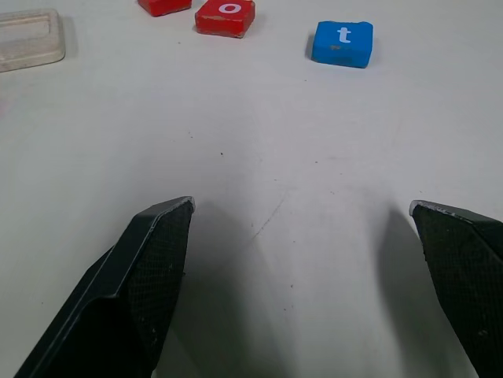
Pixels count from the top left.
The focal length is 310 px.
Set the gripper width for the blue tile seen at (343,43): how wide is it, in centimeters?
about 3.1 cm
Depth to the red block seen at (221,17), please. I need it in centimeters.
about 18.0 cm
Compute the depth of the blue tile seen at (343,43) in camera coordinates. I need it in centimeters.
about 16.4 cm
